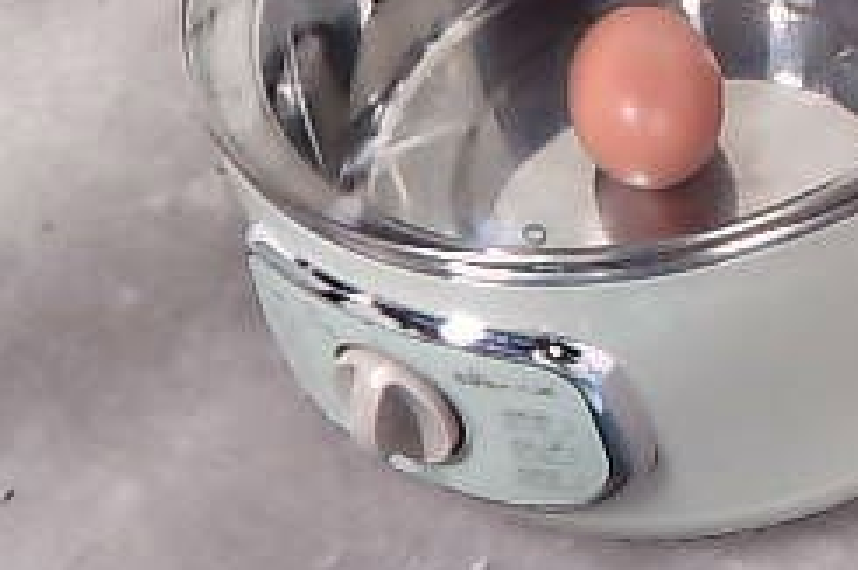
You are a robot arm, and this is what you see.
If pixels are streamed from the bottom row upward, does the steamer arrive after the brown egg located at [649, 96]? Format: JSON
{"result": "no"}
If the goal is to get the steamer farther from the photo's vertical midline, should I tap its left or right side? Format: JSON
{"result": "left"}
